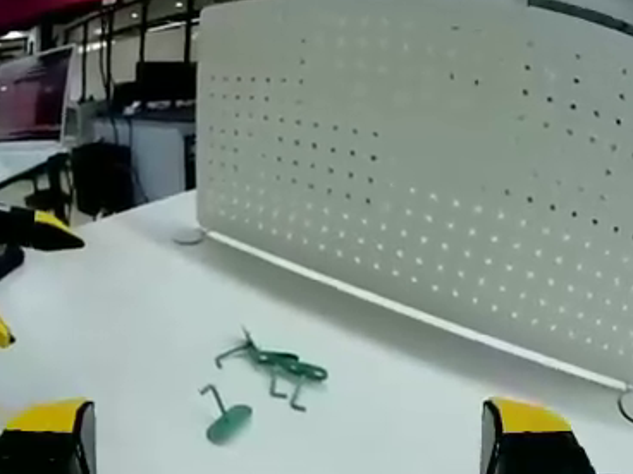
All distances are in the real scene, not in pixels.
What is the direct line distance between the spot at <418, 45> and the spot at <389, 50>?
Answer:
Roughly 3.3 centimeters in a straight line.
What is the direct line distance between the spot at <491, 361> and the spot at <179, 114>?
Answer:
Roughly 260.5 centimeters in a straight line.
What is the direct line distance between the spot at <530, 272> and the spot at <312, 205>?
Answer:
Roughly 27.6 centimeters in a straight line.
